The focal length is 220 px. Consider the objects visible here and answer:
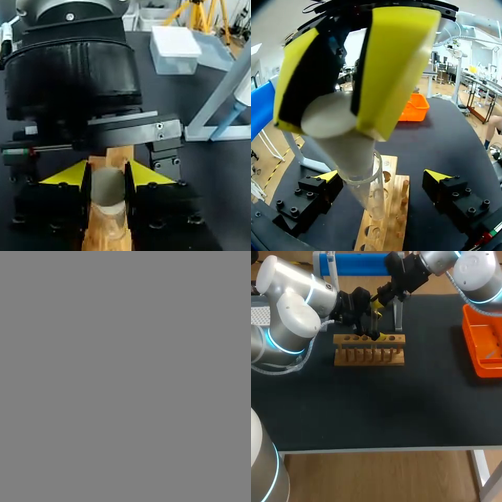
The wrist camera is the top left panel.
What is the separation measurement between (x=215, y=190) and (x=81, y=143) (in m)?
0.286

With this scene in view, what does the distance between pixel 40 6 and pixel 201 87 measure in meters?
0.435

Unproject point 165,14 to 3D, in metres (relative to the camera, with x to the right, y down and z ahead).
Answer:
(0.388, -1.014, 1.847)

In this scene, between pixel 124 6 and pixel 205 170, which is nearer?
pixel 124 6

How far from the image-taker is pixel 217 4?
6.494 feet

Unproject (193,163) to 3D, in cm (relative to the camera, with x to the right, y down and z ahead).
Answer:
(12.0, 7.0, 37.7)

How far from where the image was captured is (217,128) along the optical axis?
29.1 centimetres

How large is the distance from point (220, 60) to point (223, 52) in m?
0.033

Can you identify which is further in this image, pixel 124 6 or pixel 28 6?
pixel 124 6

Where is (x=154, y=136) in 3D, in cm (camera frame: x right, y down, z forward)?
(1.9, 0.8, 14.7)

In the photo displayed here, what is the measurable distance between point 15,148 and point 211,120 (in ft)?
1.282

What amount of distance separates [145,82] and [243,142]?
0.838 ft

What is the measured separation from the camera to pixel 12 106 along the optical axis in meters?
0.085

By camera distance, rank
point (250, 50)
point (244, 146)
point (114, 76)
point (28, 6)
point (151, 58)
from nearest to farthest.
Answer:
point (114, 76) < point (28, 6) < point (250, 50) < point (244, 146) < point (151, 58)

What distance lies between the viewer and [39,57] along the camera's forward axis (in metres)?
0.079

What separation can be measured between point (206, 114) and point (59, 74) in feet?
1.047

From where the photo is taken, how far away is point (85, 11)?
0.134 m

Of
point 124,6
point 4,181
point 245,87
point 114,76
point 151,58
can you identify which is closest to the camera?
point 114,76

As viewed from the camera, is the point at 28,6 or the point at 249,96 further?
the point at 249,96

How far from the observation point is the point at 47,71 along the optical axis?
0.079 metres

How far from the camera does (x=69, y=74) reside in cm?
7.9

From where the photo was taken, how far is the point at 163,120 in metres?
0.146

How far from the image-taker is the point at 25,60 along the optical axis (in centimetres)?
8.0
